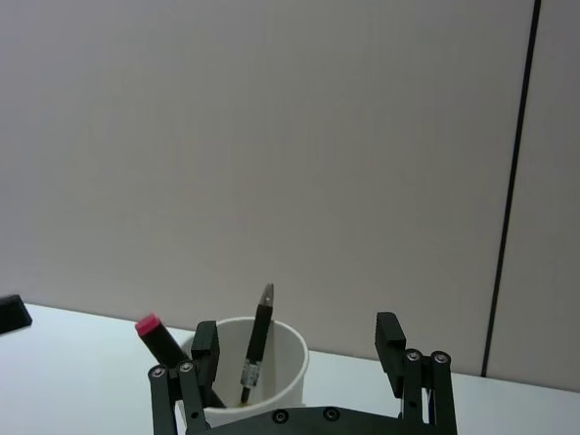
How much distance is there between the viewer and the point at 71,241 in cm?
47.3

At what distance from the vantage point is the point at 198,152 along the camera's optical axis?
0.372 meters

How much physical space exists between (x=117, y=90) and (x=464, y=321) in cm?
39.3

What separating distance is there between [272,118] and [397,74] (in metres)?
0.109

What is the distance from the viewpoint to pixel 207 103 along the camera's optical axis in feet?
1.148

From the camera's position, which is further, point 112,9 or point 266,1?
point 112,9

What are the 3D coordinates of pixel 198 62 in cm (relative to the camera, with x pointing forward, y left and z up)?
(33.9, 8.1, 13.8)

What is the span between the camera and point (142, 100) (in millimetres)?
372

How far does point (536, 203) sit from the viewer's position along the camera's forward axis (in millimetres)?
288

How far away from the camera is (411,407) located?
12.1 cm

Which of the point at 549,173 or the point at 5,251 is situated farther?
the point at 5,251

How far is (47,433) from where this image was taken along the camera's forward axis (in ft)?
1.111

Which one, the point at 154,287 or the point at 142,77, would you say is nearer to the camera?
the point at 142,77

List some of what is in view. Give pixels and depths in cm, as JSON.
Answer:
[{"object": "cup", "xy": [271, 358], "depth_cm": 27.7}, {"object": "pen", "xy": [156, 335], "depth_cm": 22.7}]

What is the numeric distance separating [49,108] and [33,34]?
73mm

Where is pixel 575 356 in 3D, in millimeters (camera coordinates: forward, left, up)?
(318, -237, -115)

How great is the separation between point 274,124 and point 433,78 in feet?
0.436

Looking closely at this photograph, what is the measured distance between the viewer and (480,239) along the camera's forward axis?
31.1 centimetres
